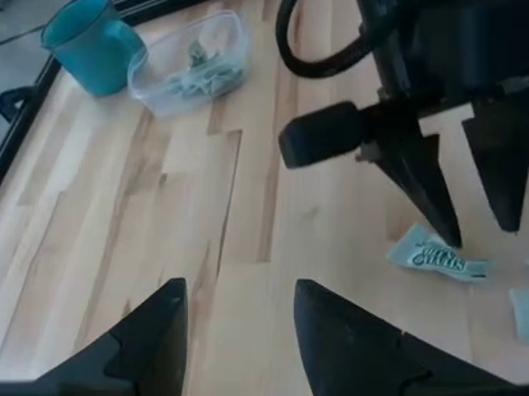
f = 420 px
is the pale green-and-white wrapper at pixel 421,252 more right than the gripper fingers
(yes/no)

Yes

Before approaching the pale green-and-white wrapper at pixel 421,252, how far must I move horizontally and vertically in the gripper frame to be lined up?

You'd move 13.7 centimeters right and 5.8 centimeters down.

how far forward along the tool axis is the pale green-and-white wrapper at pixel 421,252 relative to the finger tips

Still 16.2 centimeters.

